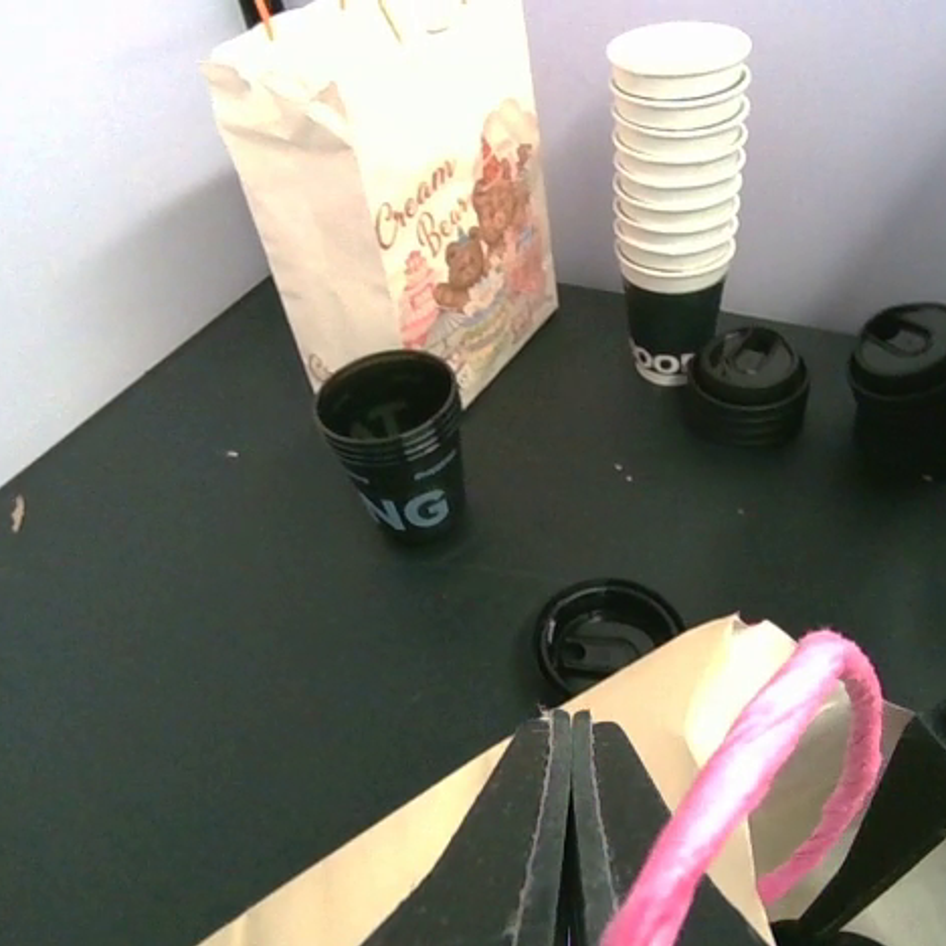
depth from camera for the open black cup seen at (x=393, y=445)
I need it in cm.
45.8 centimeters
What does the open black cup seen at (x=393, y=445) measure across? I need it in cm.
7.7 centimeters
Give me the longest visible dimension of the open black cup seen at (x=393, y=445). I need it in cm.
13.0 centimeters
How far away does the loose lid seen at (x=605, y=631) sit from the point where this was shot? I need it in cm.
47.7 centimeters
